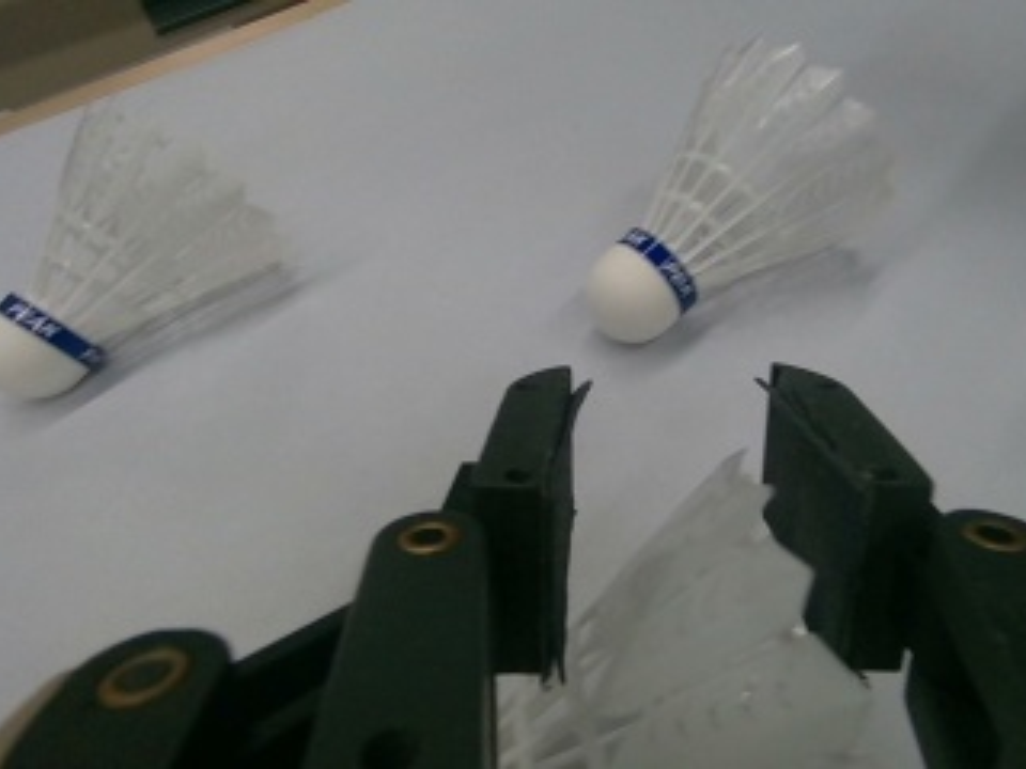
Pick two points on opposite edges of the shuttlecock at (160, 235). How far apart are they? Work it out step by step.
Real span ≈ 6.9 cm
Edges: (93, 370), (201, 155)
Apparent span = √((201 - 93)² + (370 - 155)²) = 241 px
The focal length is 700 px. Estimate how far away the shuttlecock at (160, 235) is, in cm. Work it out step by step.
Distance from the camera = focal length · real span / apparent span = 700 · 6.9 / 241 = 20.0 cm
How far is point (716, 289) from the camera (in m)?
0.20
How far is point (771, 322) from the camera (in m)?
0.19
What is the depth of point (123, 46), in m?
1.18
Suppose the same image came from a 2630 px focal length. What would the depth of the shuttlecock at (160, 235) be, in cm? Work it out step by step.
Distance from the camera = focal length · real span / apparent span = 2630 · 6.9 / 241 = 75.3 cm
